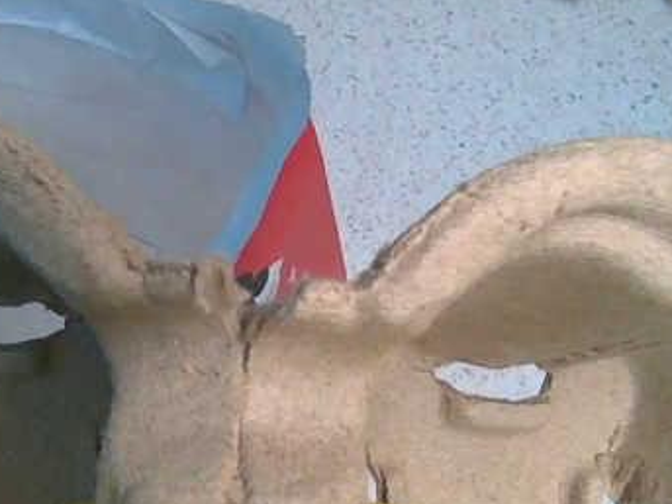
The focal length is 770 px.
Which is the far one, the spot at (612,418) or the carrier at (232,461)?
The spot at (612,418).

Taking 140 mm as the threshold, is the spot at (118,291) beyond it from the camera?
No.

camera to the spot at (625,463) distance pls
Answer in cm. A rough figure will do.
13 cm.

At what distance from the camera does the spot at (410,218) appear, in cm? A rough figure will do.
46 cm.

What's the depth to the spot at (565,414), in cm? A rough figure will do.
12 cm.

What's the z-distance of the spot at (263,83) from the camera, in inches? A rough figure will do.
9 in.

